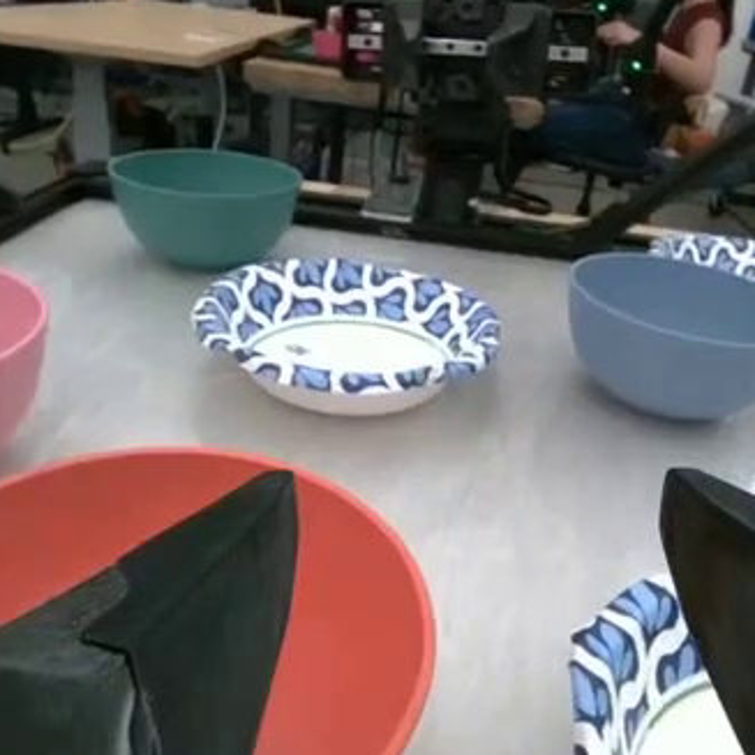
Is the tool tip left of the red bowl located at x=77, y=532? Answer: no
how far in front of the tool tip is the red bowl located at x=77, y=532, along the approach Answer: Roughly 11.3 centimeters ahead of the tips.
